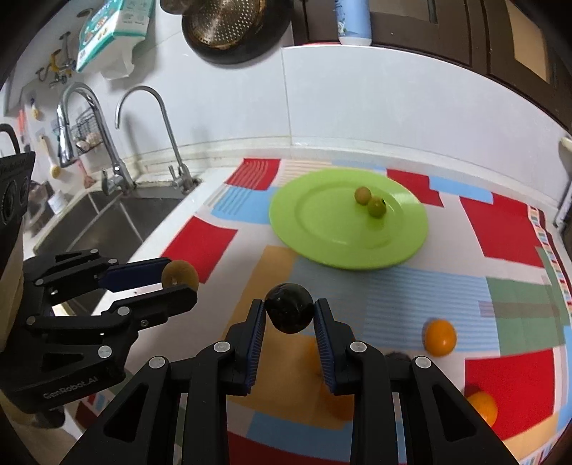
<question>To get the dark fruit at x=289, y=306 to the green plate at x=316, y=217, which way does it have to go in the frame: down or up?</question>
<answer>up</answer>
<question>In comparison to the dark fruit at x=289, y=306, how is the green fruit at x=376, y=205 placed relative to the camera: farther or closer?</question>
<answer>farther</answer>
<question>With the camera as the reference point, is the green plate at x=316, y=217 farther or closer than the dark fruit at x=289, y=306?</question>
<answer>farther</answer>
<question>Picture-wise, does getting the dark fruit at x=289, y=306 to the green fruit at x=376, y=205 require moving it down or up?</question>
<answer>up</answer>
<question>Is the dark fruit at x=289, y=306 narrow enough for the fingers, given they open to 1cm?</question>
<answer>No</answer>
<question>To put the green fruit at x=376, y=205 where the dark fruit at x=289, y=306 is, should it go right or left in the photo?</question>
<answer>left</answer>
